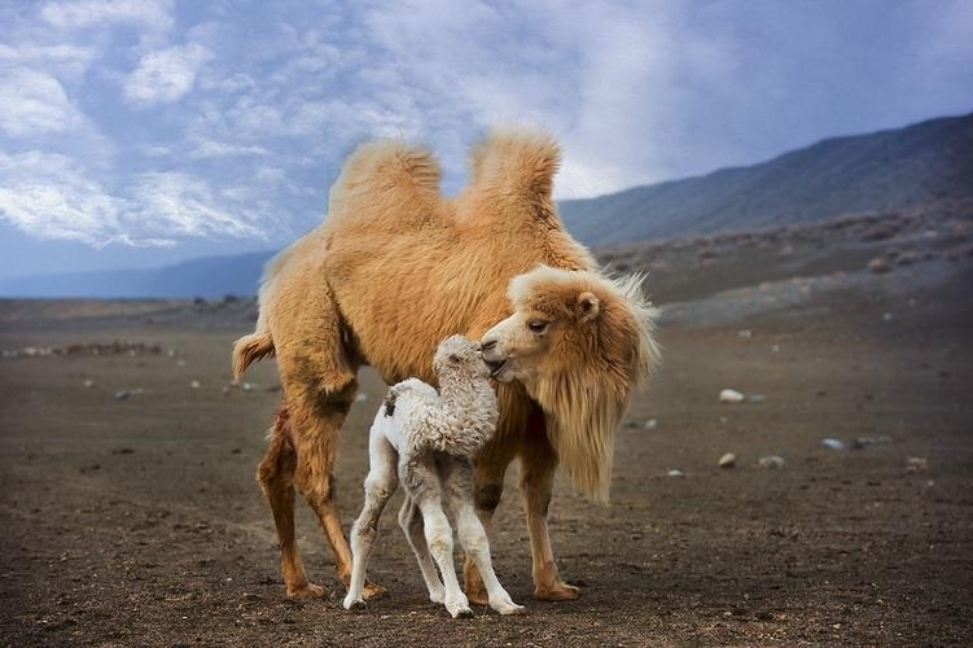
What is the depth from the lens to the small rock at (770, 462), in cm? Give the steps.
Edge pixels: (757, 462), (785, 462)
Physical size parallel to the image plane: about 31.4 cm
Size in the image = 785 - 757 = 28 px
Focal length: about 1170 px
Depth = focal length * physical size / size in the image = 1170 * 31.4 / 28 = 1312.1 cm
